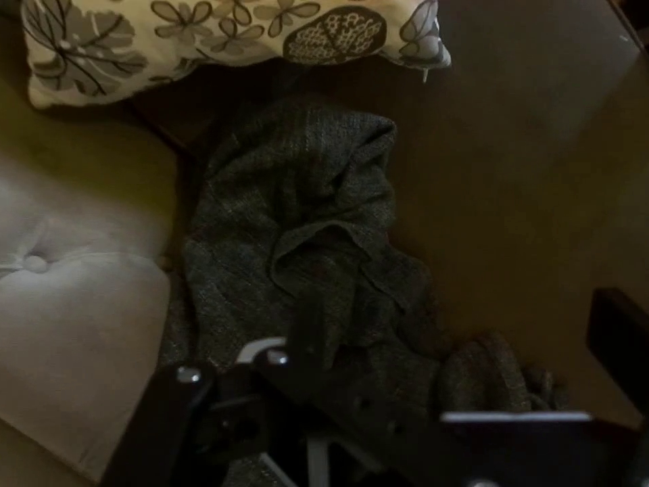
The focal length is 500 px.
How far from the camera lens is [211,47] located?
18.81 inches

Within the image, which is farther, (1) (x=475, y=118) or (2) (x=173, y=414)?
(1) (x=475, y=118)

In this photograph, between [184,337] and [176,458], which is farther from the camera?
[184,337]

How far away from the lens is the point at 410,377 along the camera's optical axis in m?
0.617

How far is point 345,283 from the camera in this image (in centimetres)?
57.7

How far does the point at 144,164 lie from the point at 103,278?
0.182 metres

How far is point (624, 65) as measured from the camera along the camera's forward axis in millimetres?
613

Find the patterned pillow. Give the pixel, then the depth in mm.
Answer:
(236, 41), 475 mm

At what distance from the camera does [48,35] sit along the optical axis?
45.2 centimetres

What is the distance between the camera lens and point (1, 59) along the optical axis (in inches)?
21.70

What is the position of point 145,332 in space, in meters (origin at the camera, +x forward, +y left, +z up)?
(0.477, 0.165, -0.083)

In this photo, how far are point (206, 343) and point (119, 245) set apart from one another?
14.1 cm

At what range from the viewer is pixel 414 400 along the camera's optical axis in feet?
2.044

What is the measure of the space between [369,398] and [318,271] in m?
0.481

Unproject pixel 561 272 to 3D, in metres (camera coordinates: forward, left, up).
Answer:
(0.654, -0.324, -0.039)

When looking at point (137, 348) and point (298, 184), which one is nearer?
point (137, 348)

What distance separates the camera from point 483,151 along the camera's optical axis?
61.8 cm

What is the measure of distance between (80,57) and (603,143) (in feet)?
1.992
